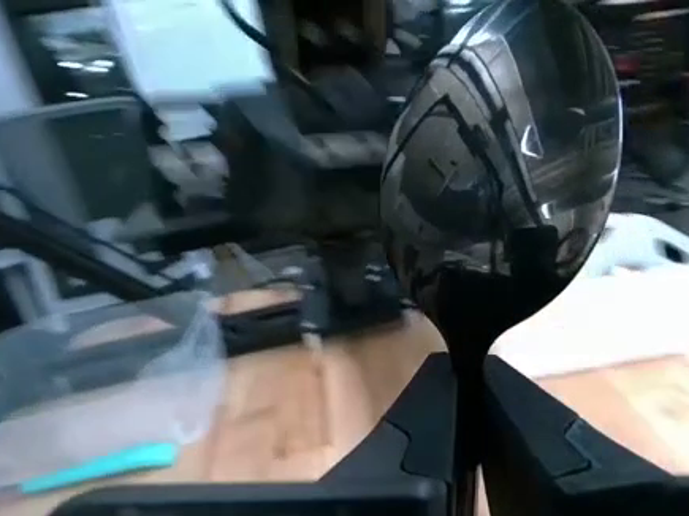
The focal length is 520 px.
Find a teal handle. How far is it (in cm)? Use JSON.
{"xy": [152, 456], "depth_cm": 38.9}
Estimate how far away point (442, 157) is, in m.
0.092
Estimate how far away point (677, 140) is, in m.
2.877
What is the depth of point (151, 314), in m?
0.506
